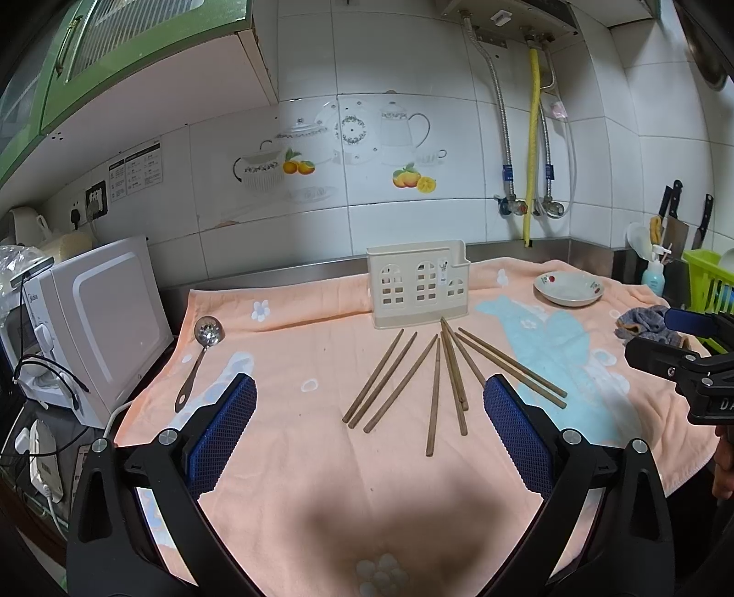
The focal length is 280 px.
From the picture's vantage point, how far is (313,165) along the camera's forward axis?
525mm

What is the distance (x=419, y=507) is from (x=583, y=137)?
895 mm

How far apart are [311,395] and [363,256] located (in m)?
0.33

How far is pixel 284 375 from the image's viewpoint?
1.319ft

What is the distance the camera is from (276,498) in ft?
0.67

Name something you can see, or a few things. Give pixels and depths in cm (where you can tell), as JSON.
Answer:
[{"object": "cream plastic utensil holder", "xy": [419, 290], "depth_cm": 50.6}, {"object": "grey rag", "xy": [647, 323]}, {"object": "orange towel", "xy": [293, 459], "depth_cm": 25.4}, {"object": "white microwave", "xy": [97, 322]}, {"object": "metal slotted ladle", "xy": [198, 358], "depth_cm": 45.6}, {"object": "white bowl", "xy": [568, 289], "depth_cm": 57.7}]

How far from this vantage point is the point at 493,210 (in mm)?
626

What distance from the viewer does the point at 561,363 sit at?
35.0 centimetres

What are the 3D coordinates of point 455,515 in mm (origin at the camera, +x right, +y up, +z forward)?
(73, -185, 179)

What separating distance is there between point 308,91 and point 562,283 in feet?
2.44

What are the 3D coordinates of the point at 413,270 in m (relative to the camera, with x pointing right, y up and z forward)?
(0.077, 0.047, 0.490)

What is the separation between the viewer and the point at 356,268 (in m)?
0.58

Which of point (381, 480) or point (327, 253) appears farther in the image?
point (327, 253)

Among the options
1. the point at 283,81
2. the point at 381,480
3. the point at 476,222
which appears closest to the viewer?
the point at 381,480

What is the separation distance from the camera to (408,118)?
52.1cm

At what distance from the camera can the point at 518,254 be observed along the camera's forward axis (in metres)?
0.65

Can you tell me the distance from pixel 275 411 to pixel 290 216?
38.6cm

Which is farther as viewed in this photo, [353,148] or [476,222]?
[476,222]
